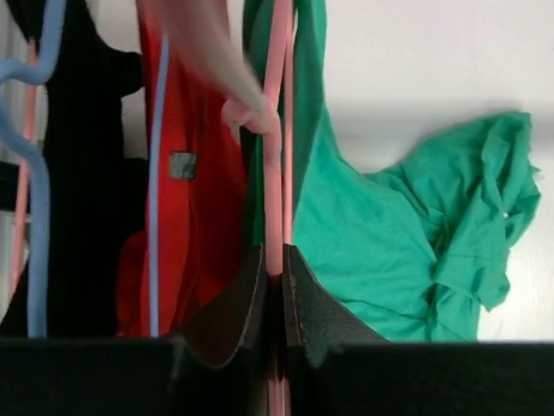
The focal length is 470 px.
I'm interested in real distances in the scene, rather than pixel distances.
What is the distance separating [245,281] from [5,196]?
310 millimetres

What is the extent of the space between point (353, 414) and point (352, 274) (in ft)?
1.415

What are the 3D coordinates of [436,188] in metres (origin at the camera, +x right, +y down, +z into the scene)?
(0.164, -0.020, 0.480)

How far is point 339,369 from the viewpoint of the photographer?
0.037 metres

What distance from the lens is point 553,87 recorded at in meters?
0.523

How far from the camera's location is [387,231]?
0.449 m

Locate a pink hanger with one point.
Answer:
(277,143)

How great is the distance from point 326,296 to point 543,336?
19.87 inches

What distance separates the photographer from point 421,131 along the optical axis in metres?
0.518

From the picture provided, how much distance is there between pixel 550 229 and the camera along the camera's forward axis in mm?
512

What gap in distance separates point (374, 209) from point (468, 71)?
0.701ft

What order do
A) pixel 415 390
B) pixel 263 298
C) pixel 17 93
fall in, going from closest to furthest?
pixel 415 390, pixel 263 298, pixel 17 93

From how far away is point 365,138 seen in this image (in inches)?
20.34

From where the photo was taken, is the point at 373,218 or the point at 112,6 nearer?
the point at 373,218

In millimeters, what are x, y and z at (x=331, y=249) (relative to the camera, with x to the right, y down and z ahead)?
(51, 39, 449)

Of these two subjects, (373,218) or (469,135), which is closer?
(373,218)

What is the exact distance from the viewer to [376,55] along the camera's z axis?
52.4cm

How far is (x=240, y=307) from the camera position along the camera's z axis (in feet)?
0.306
